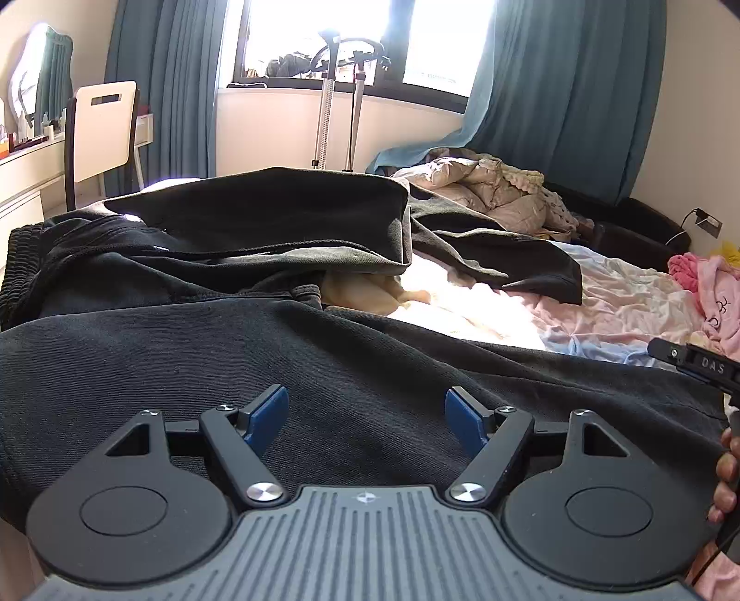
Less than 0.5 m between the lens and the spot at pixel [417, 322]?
yes
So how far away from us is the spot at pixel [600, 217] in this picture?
1.66 m
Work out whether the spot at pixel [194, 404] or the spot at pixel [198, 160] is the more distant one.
the spot at pixel [198, 160]
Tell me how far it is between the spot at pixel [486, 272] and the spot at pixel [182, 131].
1.63 m
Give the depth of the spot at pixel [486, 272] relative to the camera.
0.48 m
